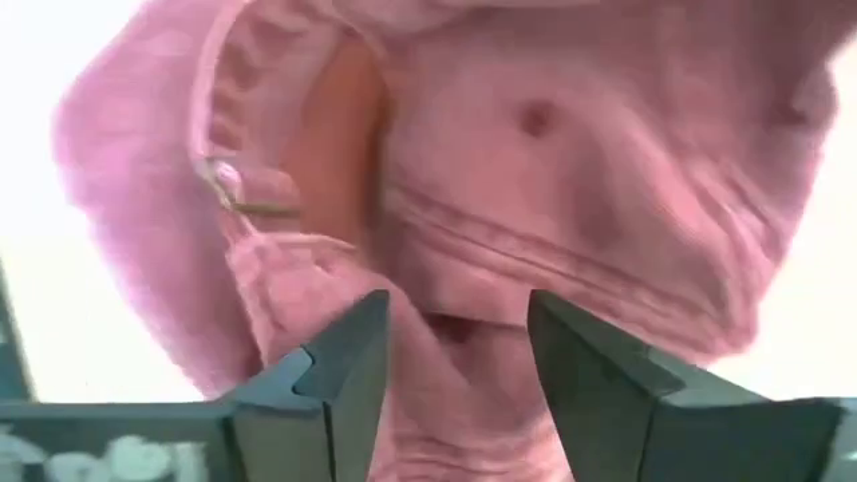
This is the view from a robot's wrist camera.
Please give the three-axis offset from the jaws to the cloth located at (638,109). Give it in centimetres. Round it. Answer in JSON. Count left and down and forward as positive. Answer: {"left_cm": -5, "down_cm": -5, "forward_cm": 3}
